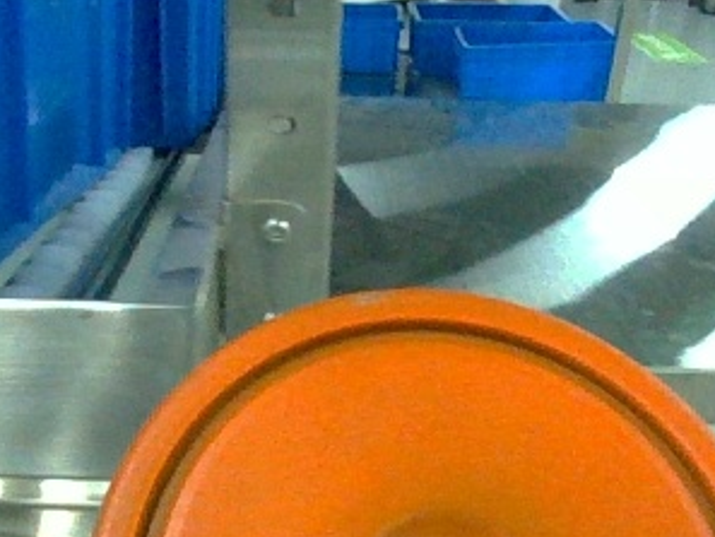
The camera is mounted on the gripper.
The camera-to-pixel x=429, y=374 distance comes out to 66 mm.
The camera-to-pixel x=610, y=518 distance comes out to 66 mm.
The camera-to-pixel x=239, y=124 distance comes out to 432 mm.
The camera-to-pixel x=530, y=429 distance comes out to 66 mm.
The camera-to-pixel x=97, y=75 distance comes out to 617 mm.
